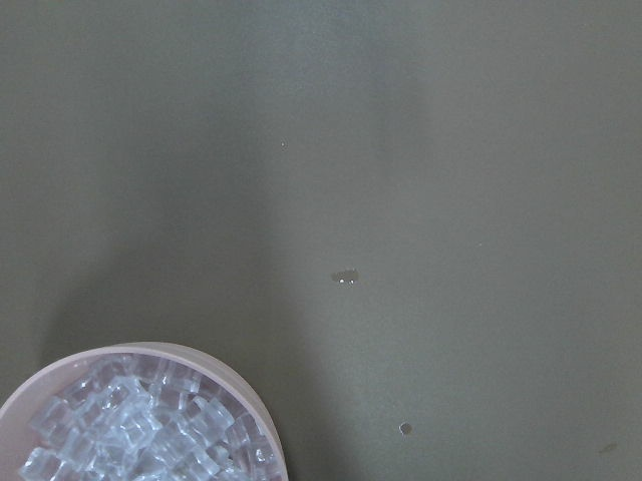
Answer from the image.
By my estimate, the spot at (334, 278) is 37.5 centimetres from the camera.
The camera's distance to the spot at (618, 127) comes out to 36.2 centimetres.
In this image, the depth of the spot at (476, 249) is roughly 37.1 centimetres.
From the lens, the spot at (410, 287) is about 37.4 centimetres away.
In camera coordinates, the spot at (614, 83) has a depth of 36.0 centimetres.
The 3D distance between the spot at (514, 169) and the spot at (618, 127) comes to 8.7 centimetres.
The camera's distance to the spot at (514, 169) comes out to 36.6 centimetres.
The camera's distance to the spot at (6, 246) comes out to 37.8 centimetres.
